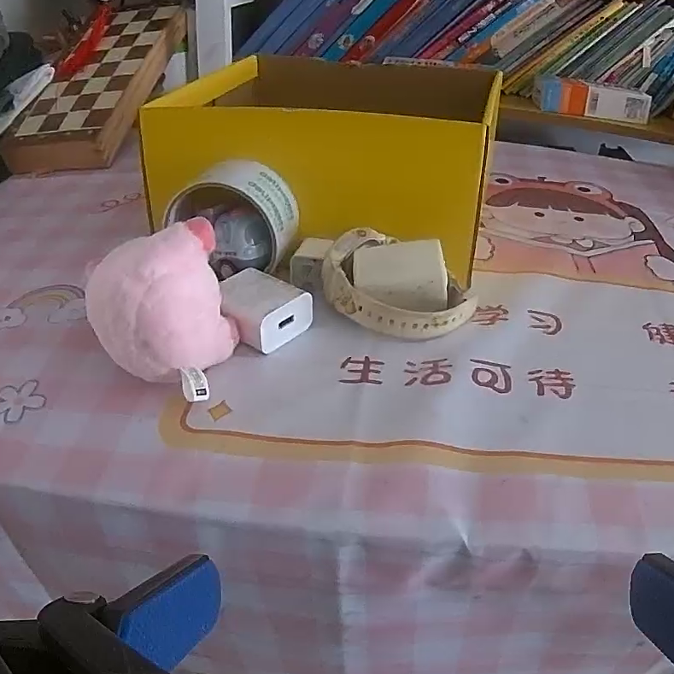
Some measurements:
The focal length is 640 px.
When the open yellow box located at (316, 173) is moved to the pink plush toy located at (154, 314), does it go right or left in the photo? left
left or right: which way does the cream watch strap located at (401, 314) go to reach the white charger located at (272, 317)? left
With respect to the cream block located at (401, 271), is the tipped round tin located at (246, 199) on the right or the left as seen in the photo? left
Looking at the frame, which way is the white charger located at (272, 317) from the open yellow box located at (316, 173), up or down? down
Vertically in the frame, which direction is the pink plush toy located at (154, 314) from the tipped round tin located at (246, 199): down or up? down
